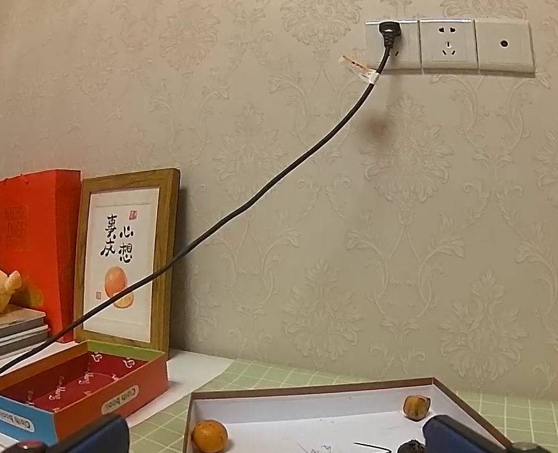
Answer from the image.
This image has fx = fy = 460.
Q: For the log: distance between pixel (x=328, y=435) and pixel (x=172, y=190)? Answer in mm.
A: 500 millimetres.
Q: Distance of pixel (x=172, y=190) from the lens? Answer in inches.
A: 31.6 inches.
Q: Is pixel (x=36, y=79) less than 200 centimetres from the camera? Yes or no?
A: Yes.
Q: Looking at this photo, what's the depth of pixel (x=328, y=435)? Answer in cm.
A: 50.6 centimetres.
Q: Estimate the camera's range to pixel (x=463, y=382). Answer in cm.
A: 64.7 centimetres.
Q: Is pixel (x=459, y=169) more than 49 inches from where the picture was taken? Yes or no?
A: No.
